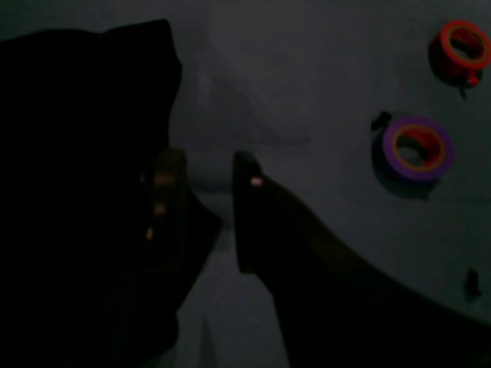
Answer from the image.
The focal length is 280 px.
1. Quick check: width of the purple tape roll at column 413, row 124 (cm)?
5.3
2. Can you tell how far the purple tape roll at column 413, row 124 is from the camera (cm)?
21.1
